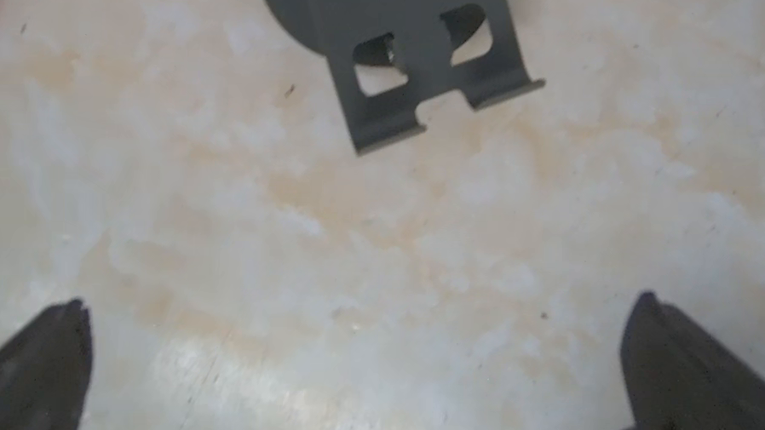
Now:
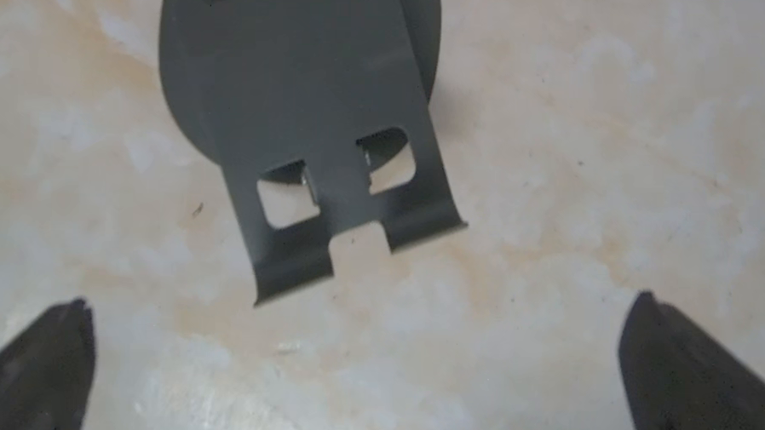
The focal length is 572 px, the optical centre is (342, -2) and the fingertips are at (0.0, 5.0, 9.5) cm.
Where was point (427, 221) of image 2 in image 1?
[503, 85]
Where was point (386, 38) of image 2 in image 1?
out of view
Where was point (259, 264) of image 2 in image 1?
[354, 125]
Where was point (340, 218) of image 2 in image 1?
[425, 86]
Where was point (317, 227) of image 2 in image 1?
[405, 94]
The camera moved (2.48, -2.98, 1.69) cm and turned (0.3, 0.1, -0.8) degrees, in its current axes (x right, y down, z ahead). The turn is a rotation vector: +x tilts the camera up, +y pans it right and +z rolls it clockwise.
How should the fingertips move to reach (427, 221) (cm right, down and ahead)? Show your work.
Match in image 1: (503, 85)
Lens distortion: small
Without the rotation = (503, 85) rotated by (-0.3, -0.1, 0.8) degrees = (501, 90)
Disparity in y = 90 - 221 = -131 px
Pixels from centre = 90 - (-2) = 92 px
Depth = (focal length · move down - pixels from centre · move ahead) / disparity = (572 · (-2.98) - 92 · 1.69) / (-131) = (-1704.56 - 155.48) / (-131) = -1860.04 / (-131) = 14.2 cm
Right of the camera ≈ 2.1 cm
Down from the camera ≈ 5.2 cm
Offset = (right, down, depth) - fingertips = (2.1, 5.2, 14.2) - (0.0, 5.0, 9.5) = (2.1, 0.2, 4.7) cm
Between the fingers? no
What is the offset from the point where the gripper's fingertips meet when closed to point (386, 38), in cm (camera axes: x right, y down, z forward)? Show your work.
Match in image 1: out of view, so can't triangulate
Depth ≈ 15.2 cm
Right of the camera = (x - centre x) · depth / focal length = (386 - 342) · 15.2 / 572 = 1.2 cm
Down from the camera = (y - centre y) · depth / focal length = (38 - (-2)) · 15.2 / 572 = 1.1 cm
Offset = (right, down, depth) - fingertips = (1.2, 1.1, 15.2) - (0.0, 5.0, 9.5) = (1.2, -3.9, 5.7) cm
Between the fingers? no
